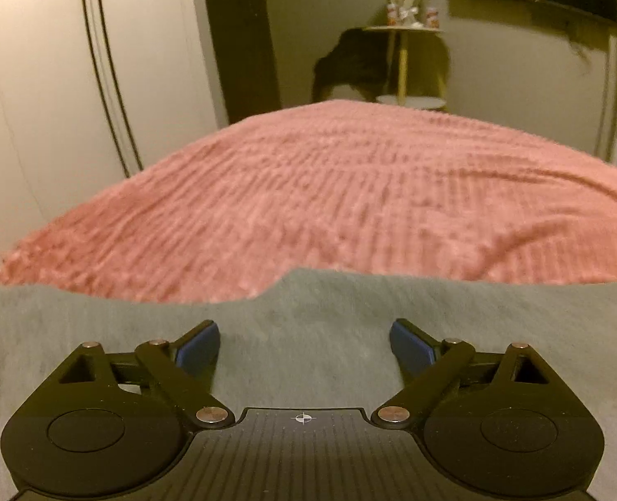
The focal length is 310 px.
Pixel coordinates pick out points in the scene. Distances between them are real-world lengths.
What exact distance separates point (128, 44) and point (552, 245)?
4.287ft

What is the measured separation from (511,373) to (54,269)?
354mm

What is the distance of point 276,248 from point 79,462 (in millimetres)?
195

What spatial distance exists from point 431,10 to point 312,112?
126.5 cm

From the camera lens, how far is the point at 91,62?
73.1cm

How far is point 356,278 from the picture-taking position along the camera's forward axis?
0.162 meters

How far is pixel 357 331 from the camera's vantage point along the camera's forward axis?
0.139 metres

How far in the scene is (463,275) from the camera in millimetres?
178

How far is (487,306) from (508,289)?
2.3cm

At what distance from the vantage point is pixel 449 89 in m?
1.524

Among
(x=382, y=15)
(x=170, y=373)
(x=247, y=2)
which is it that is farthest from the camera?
(x=247, y=2)

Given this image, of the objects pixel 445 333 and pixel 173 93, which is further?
pixel 173 93

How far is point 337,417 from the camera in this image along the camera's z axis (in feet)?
0.201

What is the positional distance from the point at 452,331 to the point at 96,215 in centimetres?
38.2

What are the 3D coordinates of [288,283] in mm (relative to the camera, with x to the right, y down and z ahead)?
(-11, 18, 166)

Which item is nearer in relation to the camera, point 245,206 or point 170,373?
point 170,373

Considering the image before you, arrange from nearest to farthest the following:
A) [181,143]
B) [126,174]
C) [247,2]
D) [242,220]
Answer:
1. [242,220]
2. [126,174]
3. [181,143]
4. [247,2]

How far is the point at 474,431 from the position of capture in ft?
0.164

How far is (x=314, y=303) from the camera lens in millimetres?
154

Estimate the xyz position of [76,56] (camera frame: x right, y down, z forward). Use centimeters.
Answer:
(-80.1, -67.7, 67.6)

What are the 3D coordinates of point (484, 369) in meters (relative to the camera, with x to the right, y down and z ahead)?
(0.054, 0.036, 0.079)

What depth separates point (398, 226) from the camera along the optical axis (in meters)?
0.228

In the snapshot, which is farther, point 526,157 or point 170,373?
point 526,157
